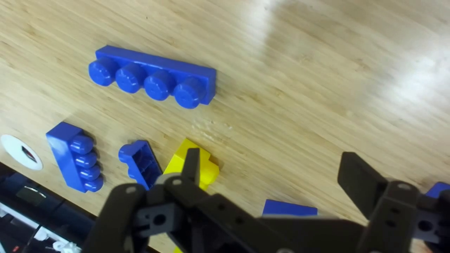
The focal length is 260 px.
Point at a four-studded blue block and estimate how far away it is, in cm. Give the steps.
Pixel: (167, 76)
Edges: (90, 63), (214, 91)
Size in the image = √((214 - 90)² + (91 - 63)²) = 127 px
Physical size ≈ 12.8 cm
Distance = focal length · physical size / size in the image = 260 · 12.8 / 127 = 26.2 cm
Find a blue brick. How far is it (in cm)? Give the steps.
Pixel: (136, 155)
Edges: (128, 172), (154, 156)
Size in the image = √((154 - 128)² + (172 - 156)²) = 31 px
Physical size ≈ 4.4 cm
Distance = focal length · physical size / size in the image = 260 · 4.4 / 31 = 36.9 cm
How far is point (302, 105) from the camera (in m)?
0.244
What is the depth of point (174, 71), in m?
0.250
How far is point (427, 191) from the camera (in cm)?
25.2
